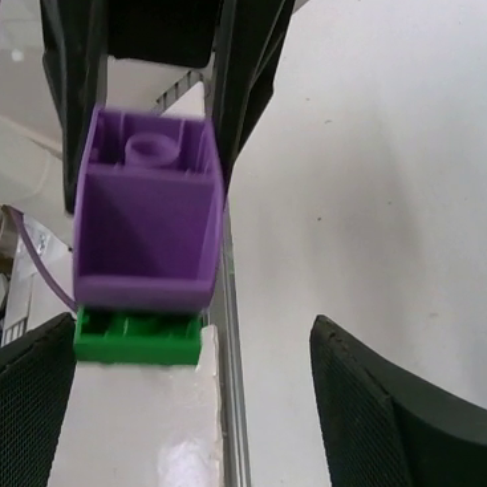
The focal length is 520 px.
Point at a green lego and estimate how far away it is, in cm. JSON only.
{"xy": [110, 335], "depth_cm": 12.7}
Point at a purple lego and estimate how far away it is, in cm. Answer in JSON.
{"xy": [149, 222], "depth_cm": 11.7}
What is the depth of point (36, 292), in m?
0.986
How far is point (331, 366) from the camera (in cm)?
12.2
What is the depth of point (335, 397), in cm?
11.7
